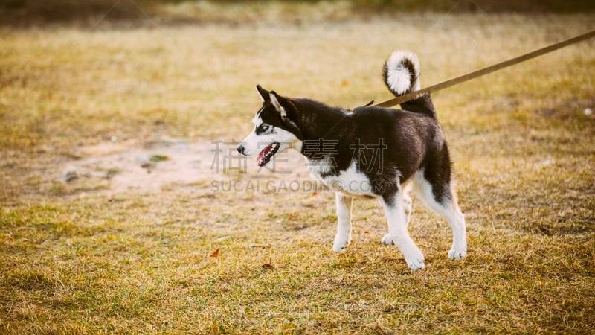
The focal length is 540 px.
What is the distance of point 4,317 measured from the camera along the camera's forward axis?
3.93m

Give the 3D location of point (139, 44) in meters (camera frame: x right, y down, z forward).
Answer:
(-4.31, -3.36, 14.62)

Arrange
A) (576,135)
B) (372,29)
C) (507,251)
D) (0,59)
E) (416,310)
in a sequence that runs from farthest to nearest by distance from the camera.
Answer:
(372,29) > (0,59) > (576,135) > (507,251) > (416,310)

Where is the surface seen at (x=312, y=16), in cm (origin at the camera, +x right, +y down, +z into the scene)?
(53, -526, 1872)

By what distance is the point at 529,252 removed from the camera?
4547 mm

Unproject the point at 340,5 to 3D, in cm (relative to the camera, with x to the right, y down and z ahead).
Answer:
(160, -607, 2009)

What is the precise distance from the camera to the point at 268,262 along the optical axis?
466 centimetres

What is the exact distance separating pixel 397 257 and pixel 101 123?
20.4ft

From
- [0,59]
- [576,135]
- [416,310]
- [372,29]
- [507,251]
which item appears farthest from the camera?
[372,29]

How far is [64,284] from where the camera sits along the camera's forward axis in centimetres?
439

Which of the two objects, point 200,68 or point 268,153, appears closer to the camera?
point 268,153

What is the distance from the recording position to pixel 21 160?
295 inches

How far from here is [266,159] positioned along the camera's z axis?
14.4ft

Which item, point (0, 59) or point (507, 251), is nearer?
point (507, 251)

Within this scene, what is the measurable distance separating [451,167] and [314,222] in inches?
62.6

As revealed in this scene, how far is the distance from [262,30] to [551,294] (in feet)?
45.8

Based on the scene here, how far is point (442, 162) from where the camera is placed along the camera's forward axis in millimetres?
4418

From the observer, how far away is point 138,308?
402 centimetres

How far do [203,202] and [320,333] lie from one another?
2.95 meters

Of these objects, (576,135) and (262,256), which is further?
(576,135)

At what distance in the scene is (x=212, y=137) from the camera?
8.37 metres

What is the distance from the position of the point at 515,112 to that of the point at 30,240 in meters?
7.38

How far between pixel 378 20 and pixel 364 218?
13.4m
